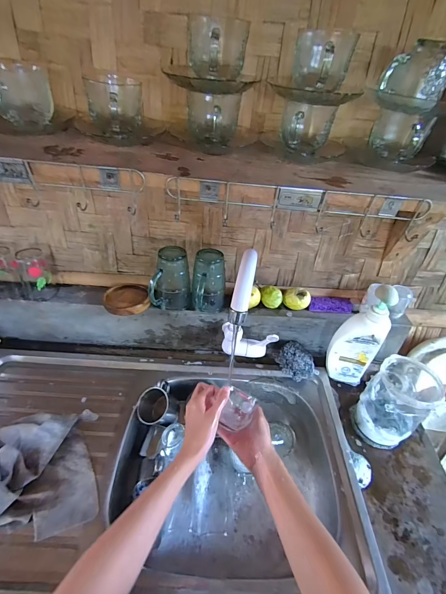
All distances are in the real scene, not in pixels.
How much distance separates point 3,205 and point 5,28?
297mm

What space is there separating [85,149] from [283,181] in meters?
0.286

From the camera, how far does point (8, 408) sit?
58.7 centimetres

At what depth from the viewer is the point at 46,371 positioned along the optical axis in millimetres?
650

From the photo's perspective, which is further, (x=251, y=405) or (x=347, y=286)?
(x=347, y=286)

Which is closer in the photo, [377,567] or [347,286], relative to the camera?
[377,567]

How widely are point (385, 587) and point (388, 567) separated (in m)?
0.028

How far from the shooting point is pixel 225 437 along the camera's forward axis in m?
0.512

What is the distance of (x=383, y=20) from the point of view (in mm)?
454

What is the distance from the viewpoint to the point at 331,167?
17.84 inches

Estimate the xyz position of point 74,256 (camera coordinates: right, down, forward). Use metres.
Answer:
(-0.342, -0.094, 0.677)

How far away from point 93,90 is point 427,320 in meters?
0.803

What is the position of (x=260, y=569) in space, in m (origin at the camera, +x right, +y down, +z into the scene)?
(0.063, 0.457, 0.492)

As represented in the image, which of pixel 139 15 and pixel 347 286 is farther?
pixel 347 286

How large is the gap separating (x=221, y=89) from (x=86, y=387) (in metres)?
0.597

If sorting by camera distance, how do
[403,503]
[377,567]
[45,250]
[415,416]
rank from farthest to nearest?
[45,250] > [415,416] > [403,503] > [377,567]

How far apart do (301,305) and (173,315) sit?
281mm

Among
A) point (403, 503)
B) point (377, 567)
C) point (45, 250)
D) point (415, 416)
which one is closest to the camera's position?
point (377, 567)

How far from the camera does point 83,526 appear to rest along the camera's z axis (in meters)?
0.439

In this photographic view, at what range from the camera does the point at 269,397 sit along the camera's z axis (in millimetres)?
670

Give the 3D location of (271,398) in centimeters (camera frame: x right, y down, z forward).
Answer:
(11.0, 23.0, 66.9)

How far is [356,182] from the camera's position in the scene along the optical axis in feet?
1.365

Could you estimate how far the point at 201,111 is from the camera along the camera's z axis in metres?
0.448
